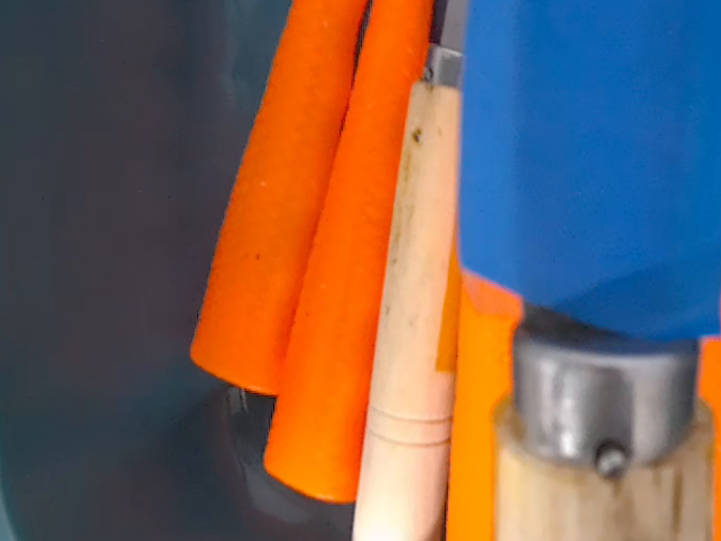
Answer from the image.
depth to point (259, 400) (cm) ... 23.1
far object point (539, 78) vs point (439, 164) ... point (439, 164)
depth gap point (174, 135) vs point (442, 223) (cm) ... 3.8
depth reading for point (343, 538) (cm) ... 22.4
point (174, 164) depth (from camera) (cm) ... 21.7
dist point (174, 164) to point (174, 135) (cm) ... 0.7
